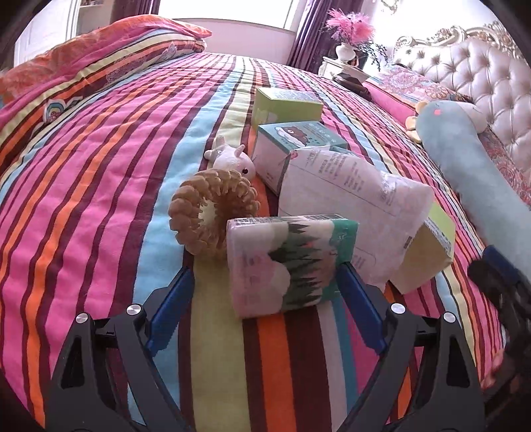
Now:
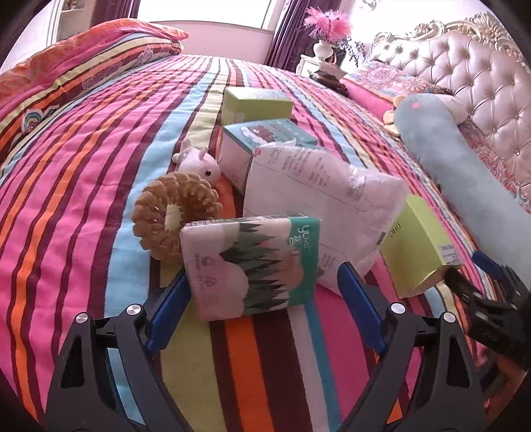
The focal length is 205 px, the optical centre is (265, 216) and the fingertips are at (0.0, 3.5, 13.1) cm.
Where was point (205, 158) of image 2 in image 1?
[241, 156]
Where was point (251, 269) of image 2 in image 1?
[294, 268]
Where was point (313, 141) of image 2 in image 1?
[343, 144]
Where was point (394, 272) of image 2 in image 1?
[412, 276]
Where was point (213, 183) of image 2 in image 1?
[250, 181]
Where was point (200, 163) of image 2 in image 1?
[237, 161]
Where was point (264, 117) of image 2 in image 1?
[295, 118]
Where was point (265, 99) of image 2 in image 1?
[297, 101]
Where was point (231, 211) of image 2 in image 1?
[265, 210]
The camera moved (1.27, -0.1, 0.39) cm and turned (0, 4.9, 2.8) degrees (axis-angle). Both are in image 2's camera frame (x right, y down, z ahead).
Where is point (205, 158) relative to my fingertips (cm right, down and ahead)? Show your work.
Same point in image 1: (241, 156)
Lens distortion: too large to triangulate
Estimated depth ≈ 15.5 cm
Right of the camera ≈ -4.8 cm
Down from the camera ≈ -4.6 cm
From the fingertips = (right, down, depth) - fingertips = (-4.8, -4.6, 15.5) - (0.0, 3.5, 13.1) = (-4.8, -8.1, 2.4) cm
Between the fingers? no
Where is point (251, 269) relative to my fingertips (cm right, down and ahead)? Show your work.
Same point in image 1: (294, 268)
Lens distortion: small
With the camera's turn undone = (294, 268) rotated by (0, -4.9, -2.8) degrees = (279, 266)
Shift in x = 279 - 251 = 28 px
Pixels from centre = 279 - 265 = 14 px
Depth = (focal length × move right - pixels from centre × move ahead) / shift = (205 × 1.27 - 14 × 0.39) / 28 = (260.35 - 5.46) / 28 = 254.89 / 28 = 9.1 cm
Right of the camera = (x - centre x) × depth / focal length = (251 - 265) × 9.1 / 205 = -0.6 cm
Down from the camera = (y - centre y) × depth / focal length = (269 - 216) × 9.1 / 205 = 2.4 cm
From the fingertips = (right, down, depth) - fingertips = (-0.6, 2.4, 9.1) - (0.0, 3.5, 13.1) = (-0.6, -1.1, -4.0) cm
Between the fingers? no
